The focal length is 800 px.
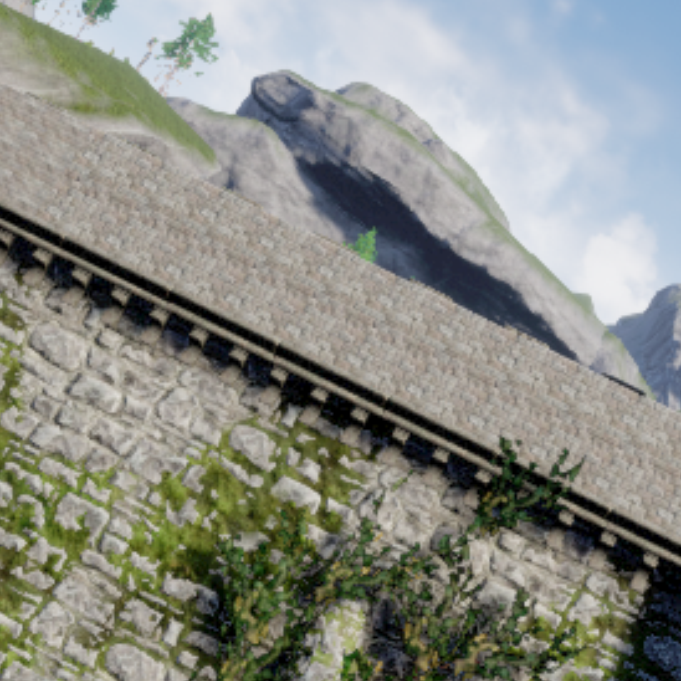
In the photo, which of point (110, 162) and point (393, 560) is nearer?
point (393, 560)

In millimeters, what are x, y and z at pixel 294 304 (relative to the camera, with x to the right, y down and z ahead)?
(-836, -816, 18200)

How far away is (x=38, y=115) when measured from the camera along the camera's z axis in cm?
1997

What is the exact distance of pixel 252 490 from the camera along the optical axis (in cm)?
1805

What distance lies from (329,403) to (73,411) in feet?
18.2

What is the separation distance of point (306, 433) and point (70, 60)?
54.1 meters

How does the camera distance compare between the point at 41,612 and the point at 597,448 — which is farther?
the point at 41,612

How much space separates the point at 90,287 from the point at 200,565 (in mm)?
6724

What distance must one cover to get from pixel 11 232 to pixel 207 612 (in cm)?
948

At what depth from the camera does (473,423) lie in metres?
17.1

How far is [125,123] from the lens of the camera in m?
61.8

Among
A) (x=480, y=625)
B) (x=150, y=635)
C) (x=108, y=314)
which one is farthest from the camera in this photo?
(x=108, y=314)

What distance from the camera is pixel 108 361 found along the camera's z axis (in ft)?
62.7

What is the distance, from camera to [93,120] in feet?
199

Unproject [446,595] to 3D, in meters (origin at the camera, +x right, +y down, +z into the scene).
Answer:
(2.34, 5.34, 16.70)

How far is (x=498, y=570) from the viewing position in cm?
1691

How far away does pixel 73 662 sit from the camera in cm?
1795

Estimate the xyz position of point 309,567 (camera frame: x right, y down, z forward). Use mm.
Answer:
(-476, 4831, 17552)

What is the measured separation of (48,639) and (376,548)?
22.6 feet

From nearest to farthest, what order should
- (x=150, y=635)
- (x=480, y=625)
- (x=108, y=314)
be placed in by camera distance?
(x=480, y=625)
(x=150, y=635)
(x=108, y=314)

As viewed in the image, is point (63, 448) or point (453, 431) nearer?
point (453, 431)

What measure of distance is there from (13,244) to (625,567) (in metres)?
15.5

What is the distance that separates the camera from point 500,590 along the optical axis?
16820mm
